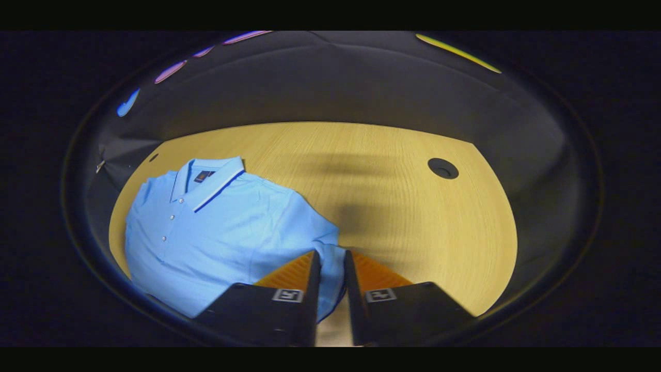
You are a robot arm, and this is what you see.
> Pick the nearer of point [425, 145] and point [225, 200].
Point [225, 200]
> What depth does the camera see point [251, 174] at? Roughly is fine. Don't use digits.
Two hundred forty-one millimetres
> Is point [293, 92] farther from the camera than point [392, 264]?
Yes
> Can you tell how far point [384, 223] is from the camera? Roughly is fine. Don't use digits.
One hundred ninety-six millimetres
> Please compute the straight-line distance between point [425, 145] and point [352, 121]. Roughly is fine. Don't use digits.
One hundred eighty millimetres
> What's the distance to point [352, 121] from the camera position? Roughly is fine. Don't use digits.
Three hundred fifty-seven millimetres
